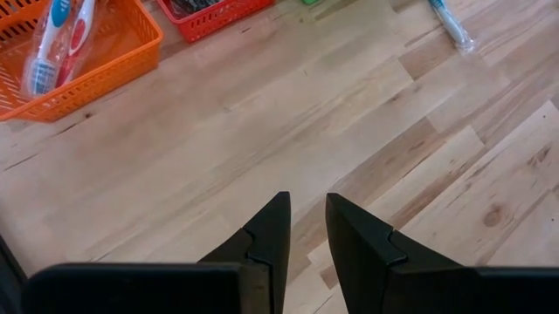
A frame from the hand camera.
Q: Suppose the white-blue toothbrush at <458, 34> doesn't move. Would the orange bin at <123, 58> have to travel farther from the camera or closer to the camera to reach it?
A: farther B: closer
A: A
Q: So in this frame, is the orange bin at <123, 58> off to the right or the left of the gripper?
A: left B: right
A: A
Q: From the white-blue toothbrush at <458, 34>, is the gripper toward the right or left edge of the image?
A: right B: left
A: B
